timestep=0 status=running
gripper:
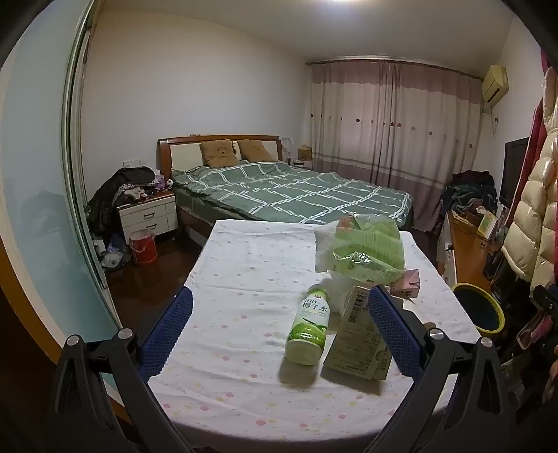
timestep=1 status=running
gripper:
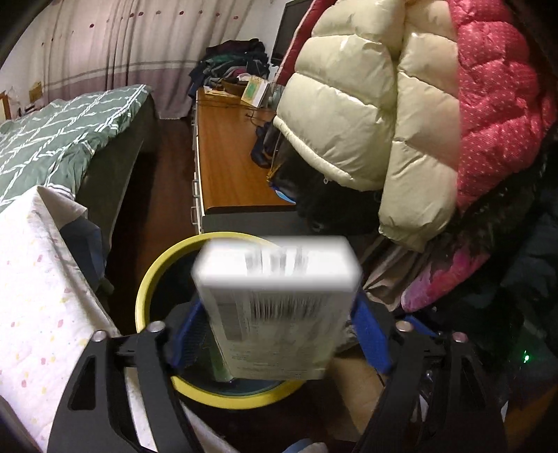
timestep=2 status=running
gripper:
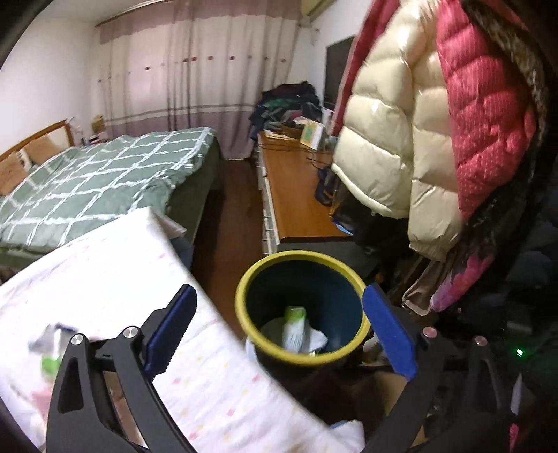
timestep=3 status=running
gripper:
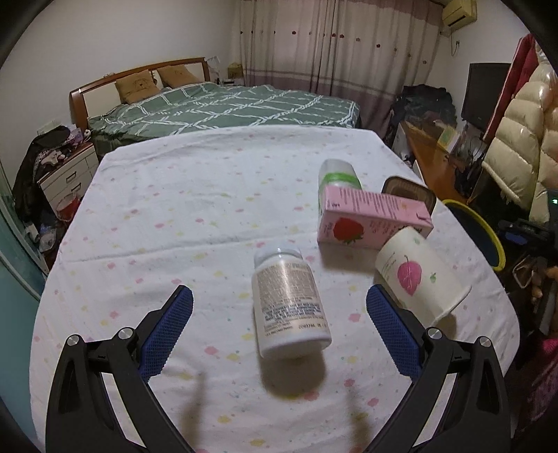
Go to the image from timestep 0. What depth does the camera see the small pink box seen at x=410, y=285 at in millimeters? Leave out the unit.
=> 318
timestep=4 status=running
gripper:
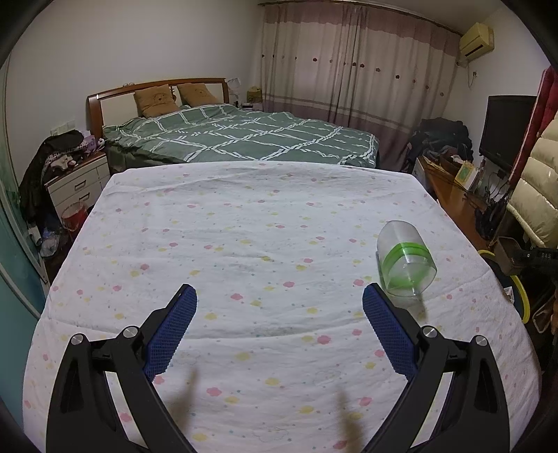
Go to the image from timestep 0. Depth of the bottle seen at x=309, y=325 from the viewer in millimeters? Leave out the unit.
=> 270
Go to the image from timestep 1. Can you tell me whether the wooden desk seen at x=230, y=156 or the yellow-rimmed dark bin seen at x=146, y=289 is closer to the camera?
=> yellow-rimmed dark bin
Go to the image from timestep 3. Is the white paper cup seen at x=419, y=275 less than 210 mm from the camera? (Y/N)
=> Y
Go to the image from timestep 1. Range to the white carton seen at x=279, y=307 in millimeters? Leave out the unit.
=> 92
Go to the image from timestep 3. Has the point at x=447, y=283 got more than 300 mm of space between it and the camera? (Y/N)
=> N
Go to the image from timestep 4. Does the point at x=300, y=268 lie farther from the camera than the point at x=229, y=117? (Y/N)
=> N
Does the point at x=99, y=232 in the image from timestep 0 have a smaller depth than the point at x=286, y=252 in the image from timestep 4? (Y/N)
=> N
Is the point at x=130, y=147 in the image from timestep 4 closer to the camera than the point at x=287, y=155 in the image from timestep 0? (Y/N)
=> Y
